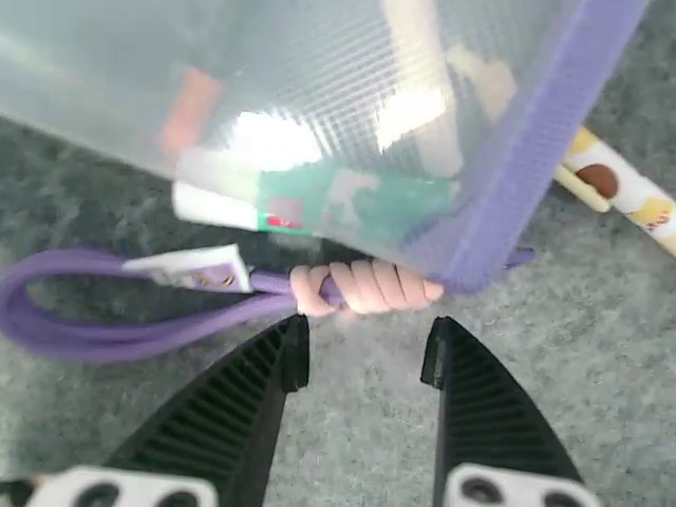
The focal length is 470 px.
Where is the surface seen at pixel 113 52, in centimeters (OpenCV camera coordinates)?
(-6.4, -5.5, 12.9)

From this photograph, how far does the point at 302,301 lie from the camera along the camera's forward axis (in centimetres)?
13.9

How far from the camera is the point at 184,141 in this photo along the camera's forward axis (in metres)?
0.135

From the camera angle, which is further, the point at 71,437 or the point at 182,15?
the point at 71,437

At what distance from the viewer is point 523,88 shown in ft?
0.413

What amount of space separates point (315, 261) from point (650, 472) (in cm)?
14.4

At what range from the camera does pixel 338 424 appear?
0.559 ft

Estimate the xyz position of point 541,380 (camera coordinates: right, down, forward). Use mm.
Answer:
(65, 43, 160)

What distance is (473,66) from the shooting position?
125 mm

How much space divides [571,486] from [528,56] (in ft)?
0.333

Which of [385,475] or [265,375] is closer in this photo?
[265,375]

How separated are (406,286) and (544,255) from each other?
0.148 feet

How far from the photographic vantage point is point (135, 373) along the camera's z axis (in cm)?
16.5

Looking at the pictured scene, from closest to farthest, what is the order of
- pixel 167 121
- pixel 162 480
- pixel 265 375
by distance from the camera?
pixel 162 480
pixel 265 375
pixel 167 121

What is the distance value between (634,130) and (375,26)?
0.077 meters

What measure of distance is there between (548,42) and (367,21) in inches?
1.85

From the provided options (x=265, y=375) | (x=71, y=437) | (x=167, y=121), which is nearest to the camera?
(x=265, y=375)

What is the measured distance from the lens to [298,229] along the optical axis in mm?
138

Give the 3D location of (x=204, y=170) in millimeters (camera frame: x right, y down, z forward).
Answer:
(-41, -24, 137)

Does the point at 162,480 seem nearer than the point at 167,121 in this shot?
Yes

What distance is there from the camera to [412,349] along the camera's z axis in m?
0.158

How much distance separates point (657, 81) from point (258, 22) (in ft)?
0.354

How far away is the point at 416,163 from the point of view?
0.436 feet
